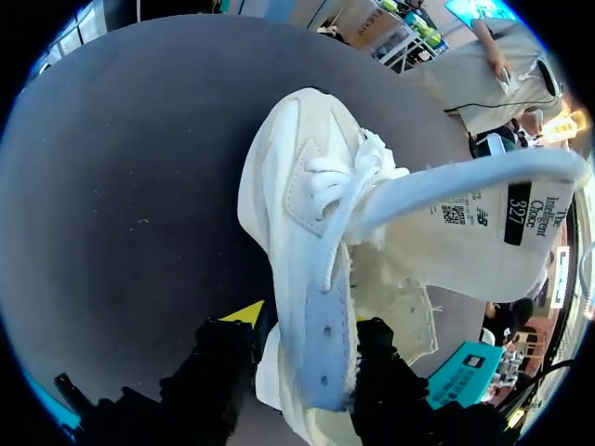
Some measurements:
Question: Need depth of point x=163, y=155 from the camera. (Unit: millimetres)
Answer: 128 millimetres

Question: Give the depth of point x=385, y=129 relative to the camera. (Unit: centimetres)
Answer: 22.7 centimetres

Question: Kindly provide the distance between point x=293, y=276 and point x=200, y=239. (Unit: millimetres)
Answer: 88 millimetres

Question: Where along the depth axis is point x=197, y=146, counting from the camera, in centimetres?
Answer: 14.0 centimetres

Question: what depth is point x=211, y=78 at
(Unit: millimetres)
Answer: 145 millimetres

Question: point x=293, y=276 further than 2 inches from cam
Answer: Yes

